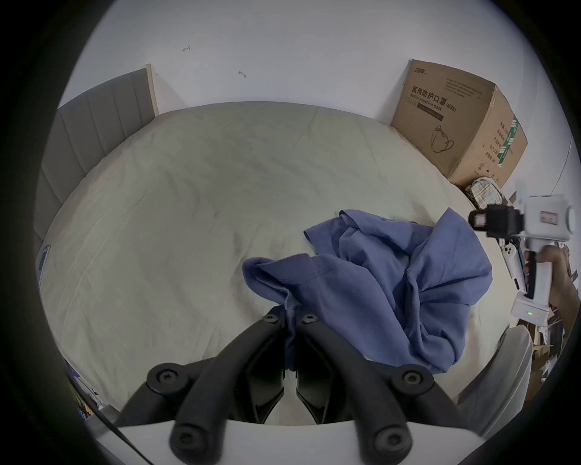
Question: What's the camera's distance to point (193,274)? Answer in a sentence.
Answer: The camera sees point (193,274) at a depth of 18.2 centimeters.

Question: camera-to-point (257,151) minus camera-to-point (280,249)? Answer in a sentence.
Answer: Along the optical axis, point (257,151) is offset behind point (280,249) by 14.6 centimeters.

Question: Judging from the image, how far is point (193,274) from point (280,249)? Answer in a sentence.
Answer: Point (193,274) and point (280,249) sit about 11.5 centimeters from each other.

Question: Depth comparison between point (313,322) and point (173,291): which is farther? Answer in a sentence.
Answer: Comparing point (173,291) and point (313,322), the more distant object is point (173,291).

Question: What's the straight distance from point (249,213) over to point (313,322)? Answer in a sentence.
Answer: Point (313,322) lies at a distance from point (249,213) of about 19.4 centimeters.

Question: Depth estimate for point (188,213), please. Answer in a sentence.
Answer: In this image, the depth of point (188,213) is roughly 23.7 centimeters.

